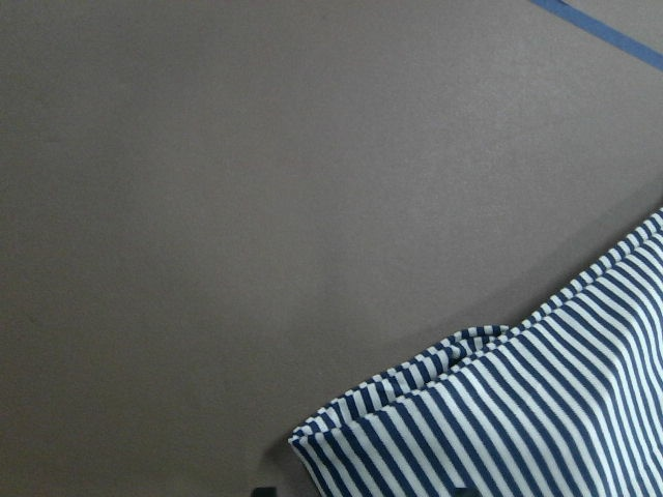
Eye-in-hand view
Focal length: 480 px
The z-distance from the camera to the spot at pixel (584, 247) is 22cm.
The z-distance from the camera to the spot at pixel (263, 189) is 19cm.
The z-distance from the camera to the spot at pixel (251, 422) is 17cm.
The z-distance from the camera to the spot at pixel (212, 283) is 18cm.
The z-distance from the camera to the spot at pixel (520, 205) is 22cm.
